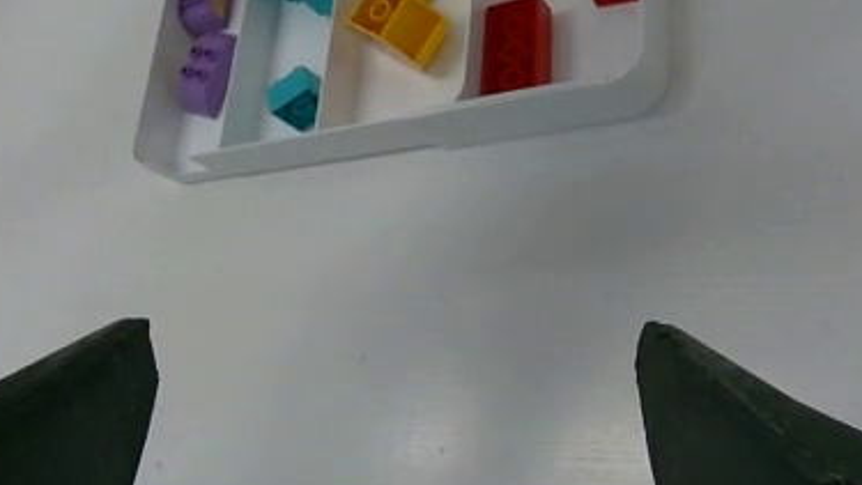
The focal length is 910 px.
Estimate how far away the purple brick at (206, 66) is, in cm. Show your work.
Actual span ≈ 5.5 cm
Edge pixels: (197, 112), (212, 36)
Span in the image = √((212 − 197)² + (112 − 36)²) = 77 px
Depth = focal length × actual span / span in the image = 910 × 5.5 / 77 = 65.0 cm
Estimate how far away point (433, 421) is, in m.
0.472
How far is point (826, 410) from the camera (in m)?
0.377
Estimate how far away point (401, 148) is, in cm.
53.4
